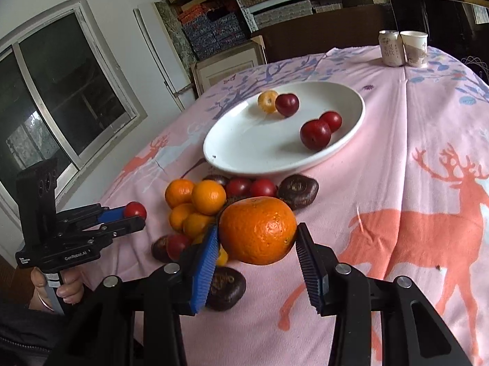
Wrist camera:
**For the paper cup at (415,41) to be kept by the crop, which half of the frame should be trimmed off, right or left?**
Left.

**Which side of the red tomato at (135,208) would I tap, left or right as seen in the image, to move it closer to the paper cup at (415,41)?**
Left.

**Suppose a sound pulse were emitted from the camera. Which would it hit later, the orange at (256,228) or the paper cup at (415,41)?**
The paper cup.

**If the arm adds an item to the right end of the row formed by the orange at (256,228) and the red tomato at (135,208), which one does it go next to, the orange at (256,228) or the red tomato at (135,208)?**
The orange.

